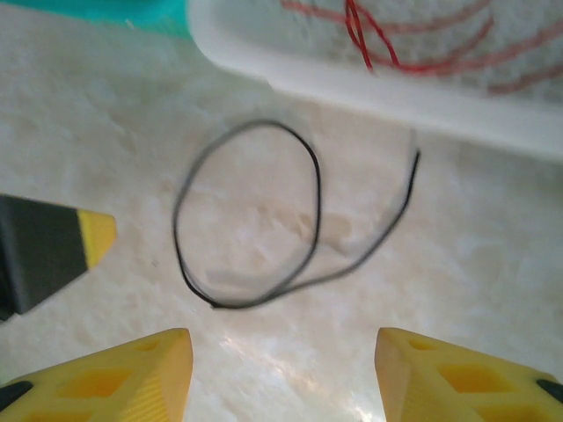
What depth would a depth sensor at the camera report for the surface at (x=507, y=69)? A rough figure will do.
~22 centimeters.
Say how far the surface at (x=168, y=47) is from the surface at (x=420, y=129). A rough figure will do.
~24 centimeters.
For this image, determine the depth of the surface at (x=86, y=119). A rough figure will do.
~35 centimeters.
The surface at (x=81, y=262) is how far from the surface at (x=233, y=176)? A rough figure will do.
~13 centimeters.
Next, the distance between the surface at (x=507, y=69) and the surface at (x=357, y=61). A rough figure will do.
~10 centimeters.
whats closer to the camera the surface at (x=420, y=129) or the surface at (x=168, y=47)
The surface at (x=420, y=129).
i need the depth for the surface at (x=233, y=176)
A rough figure will do.
~29 centimeters.
Can you see whether the surface at (x=81, y=262) or the surface at (x=357, y=61) is farther from the camera?
The surface at (x=357, y=61).
